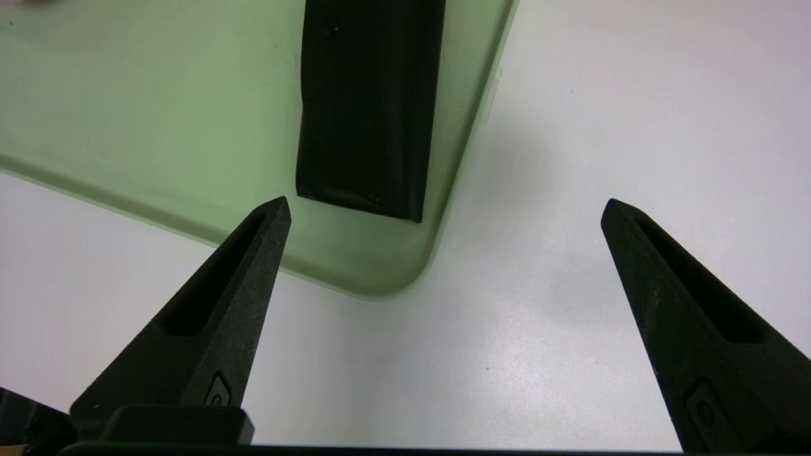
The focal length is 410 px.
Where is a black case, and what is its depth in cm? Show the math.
Position in the image: (372, 38)
Edges: (302, 98), (432, 111)
Apparent span = sqrt((432 - 302)**2 + (111 - 98)**2) = 131 px
Physical span ~ 6.5 cm
Distance from the camera = focal length * physical span / apparent span = 410 * 6.5 / 131 = 20.3 cm
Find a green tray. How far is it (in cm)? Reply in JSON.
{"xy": [150, 95], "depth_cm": 24.2}
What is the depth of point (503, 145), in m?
0.222
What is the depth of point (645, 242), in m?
0.094
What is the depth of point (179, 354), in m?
0.067
